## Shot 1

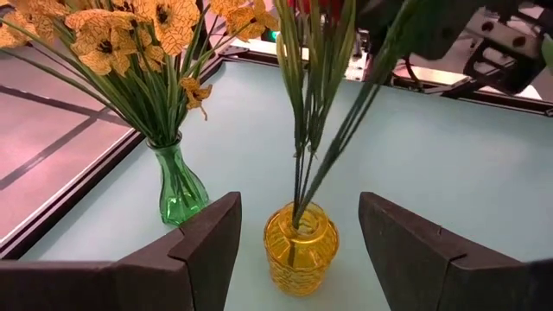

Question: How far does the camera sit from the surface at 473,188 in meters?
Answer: 0.413

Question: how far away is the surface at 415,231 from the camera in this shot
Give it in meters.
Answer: 0.072

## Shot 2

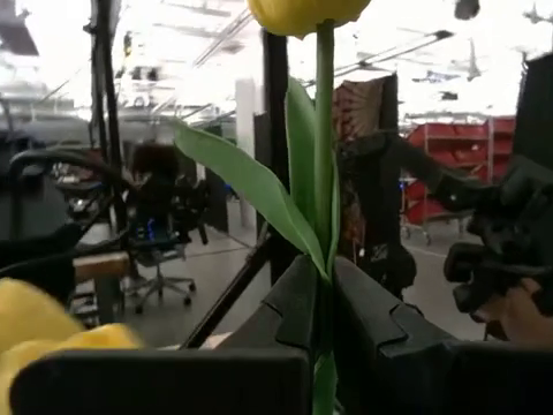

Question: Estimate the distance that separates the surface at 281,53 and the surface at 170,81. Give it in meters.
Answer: 4.985

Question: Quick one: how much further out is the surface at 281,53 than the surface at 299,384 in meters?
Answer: 0.542

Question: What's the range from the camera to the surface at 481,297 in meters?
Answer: 0.513

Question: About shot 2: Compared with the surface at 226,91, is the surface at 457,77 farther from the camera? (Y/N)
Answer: N

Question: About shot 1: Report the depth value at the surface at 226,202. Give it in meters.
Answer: 0.093

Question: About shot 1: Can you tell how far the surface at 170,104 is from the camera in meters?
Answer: 0.236

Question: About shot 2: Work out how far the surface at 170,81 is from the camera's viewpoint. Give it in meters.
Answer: 5.116

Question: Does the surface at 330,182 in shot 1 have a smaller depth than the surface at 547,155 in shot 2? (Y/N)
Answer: Y

